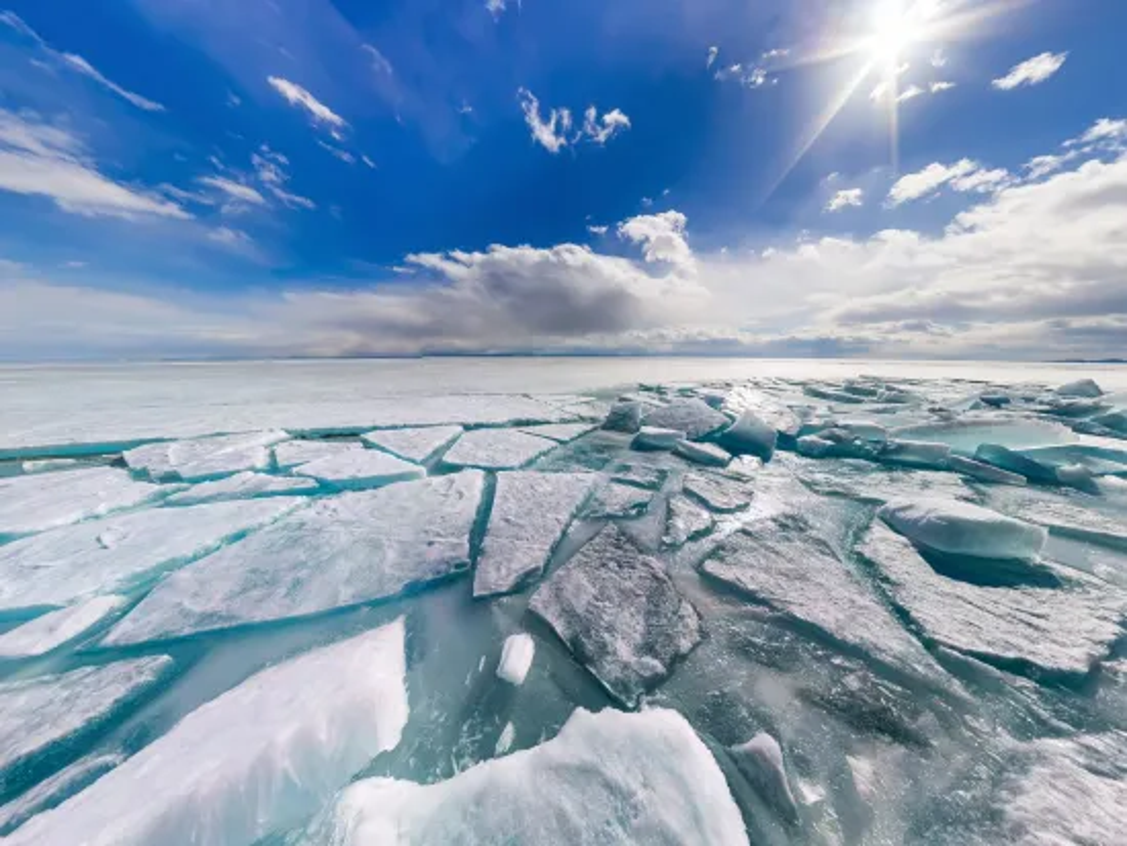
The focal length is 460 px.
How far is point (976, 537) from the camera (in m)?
2.907
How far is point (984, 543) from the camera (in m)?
2.903
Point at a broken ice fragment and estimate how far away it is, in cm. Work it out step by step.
Location: (320, 562)
Endpoints: (107, 636), (476, 509)
Size in pixels = sqrt((476 - 107)^2 + (636 - 509)^2) = 390 px
Physical size ≈ 240.0 cm
Depth = focal length * physical size / size in pixels = 460 * 240.0 / 390 = 283.1 cm
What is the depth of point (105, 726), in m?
1.916
